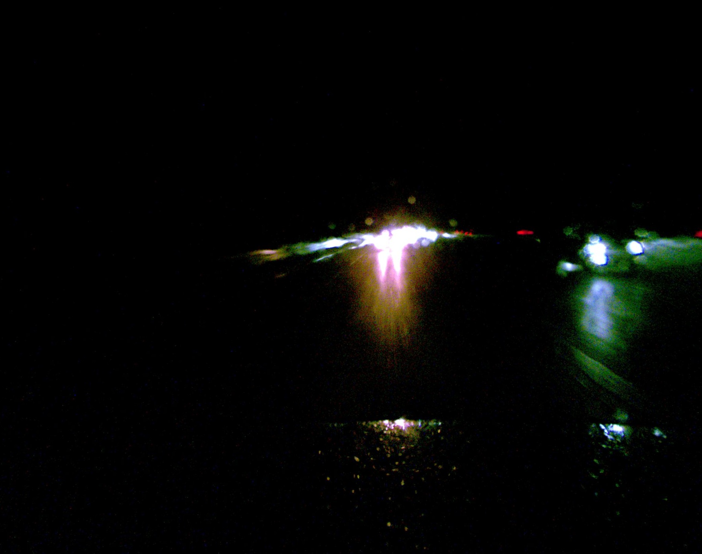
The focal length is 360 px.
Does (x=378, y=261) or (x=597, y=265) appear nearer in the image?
(x=597, y=265)

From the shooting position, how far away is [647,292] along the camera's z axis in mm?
8016

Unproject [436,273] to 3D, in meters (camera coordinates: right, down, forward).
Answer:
(3.23, -0.11, 13.46)

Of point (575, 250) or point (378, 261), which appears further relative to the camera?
point (378, 261)

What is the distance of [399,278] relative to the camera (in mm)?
12465

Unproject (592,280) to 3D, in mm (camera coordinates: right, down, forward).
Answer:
(7294, 137, 10276)

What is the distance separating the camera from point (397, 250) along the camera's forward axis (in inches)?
1146

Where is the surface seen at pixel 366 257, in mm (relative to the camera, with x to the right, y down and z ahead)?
(1027, -1268, 23497)

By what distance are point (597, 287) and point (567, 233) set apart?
602cm

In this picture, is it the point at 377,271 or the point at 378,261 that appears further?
the point at 378,261

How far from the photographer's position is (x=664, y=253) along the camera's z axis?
17.0 m

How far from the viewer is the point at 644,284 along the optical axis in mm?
9134

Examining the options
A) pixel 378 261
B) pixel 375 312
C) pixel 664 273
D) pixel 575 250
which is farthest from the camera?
pixel 378 261

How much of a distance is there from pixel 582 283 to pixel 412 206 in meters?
8.93

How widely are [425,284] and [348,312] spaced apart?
13.6 feet

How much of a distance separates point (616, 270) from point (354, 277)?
9374mm

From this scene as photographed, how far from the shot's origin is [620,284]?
9208mm

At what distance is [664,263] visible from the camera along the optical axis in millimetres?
13105

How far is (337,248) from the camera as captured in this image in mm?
33419

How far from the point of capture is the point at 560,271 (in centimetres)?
1246

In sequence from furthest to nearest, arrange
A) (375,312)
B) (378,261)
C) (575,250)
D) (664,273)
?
(378,261), (575,250), (664,273), (375,312)

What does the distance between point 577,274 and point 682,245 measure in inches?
401

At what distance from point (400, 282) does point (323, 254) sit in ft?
48.8
